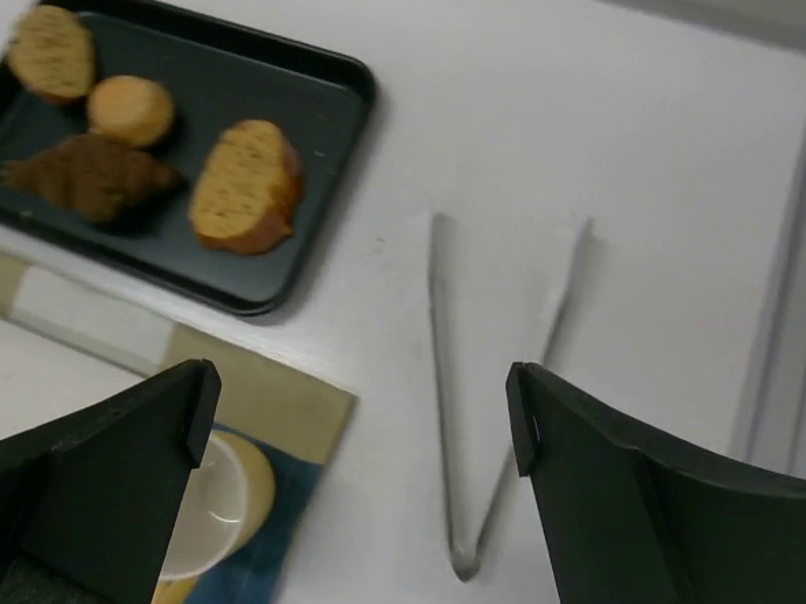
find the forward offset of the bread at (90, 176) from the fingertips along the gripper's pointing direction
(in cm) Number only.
25.6
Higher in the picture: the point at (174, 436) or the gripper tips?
the gripper tips
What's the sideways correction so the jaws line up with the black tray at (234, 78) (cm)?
left: 13.0
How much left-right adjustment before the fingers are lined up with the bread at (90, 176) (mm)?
left: 219
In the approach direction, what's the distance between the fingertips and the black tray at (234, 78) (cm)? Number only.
38.6
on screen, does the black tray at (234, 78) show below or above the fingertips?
above
